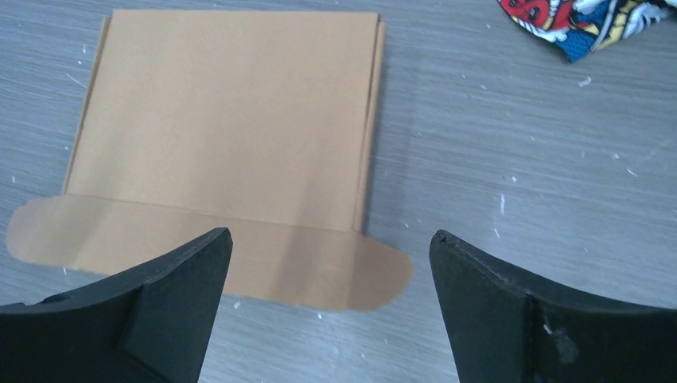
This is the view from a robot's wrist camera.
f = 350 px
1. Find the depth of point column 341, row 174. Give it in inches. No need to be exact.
10 inches.
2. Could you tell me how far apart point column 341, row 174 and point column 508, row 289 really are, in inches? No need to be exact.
7 inches.
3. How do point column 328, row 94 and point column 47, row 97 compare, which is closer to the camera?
Point column 328, row 94.
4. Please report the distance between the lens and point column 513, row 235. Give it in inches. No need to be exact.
12 inches.
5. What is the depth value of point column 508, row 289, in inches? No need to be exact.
3 inches.
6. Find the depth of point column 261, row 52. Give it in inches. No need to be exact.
11 inches.
